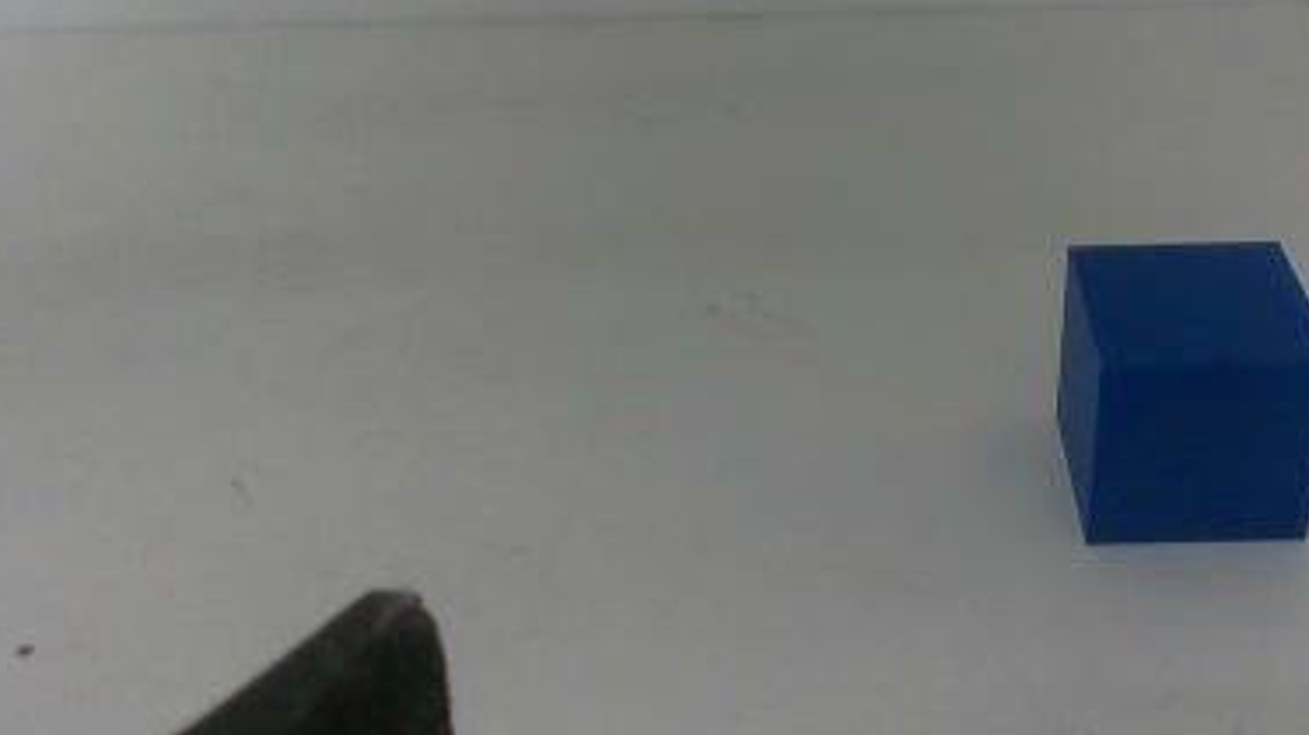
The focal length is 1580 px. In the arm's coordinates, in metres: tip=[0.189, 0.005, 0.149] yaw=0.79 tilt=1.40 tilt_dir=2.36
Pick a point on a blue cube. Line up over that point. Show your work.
Blue cube: at (1202, 362)
Spot straight below the gripper: below the image
Gap right in the image: about 0.070 m
Gap up in the image: about 0.198 m
Image right, in the arm's axes = (cos(yaw), sin(yaw)) = (cos(0.79), sin(0.79)) = (0.704, 0.710)
Image up, in the arm's axes = (-sin(yaw), cos(yaw)) = (-0.710, 0.704)
Move = gap right * image right + gap up * image up = 0.070 * (0.704, 0.710) + 0.198 * (-0.710, 0.704) = (-0.091, 0.189) m
Target = tip + move = (0.189, 0.005) + (-0.091, 0.189) = (0.098, 0.194) m
Distance to move = sqrt((-0.091)^2 + 0.189^2) = 0.210 m
Lined up before moving (within 0.02 m)? 0.210 >= 0.02, so no
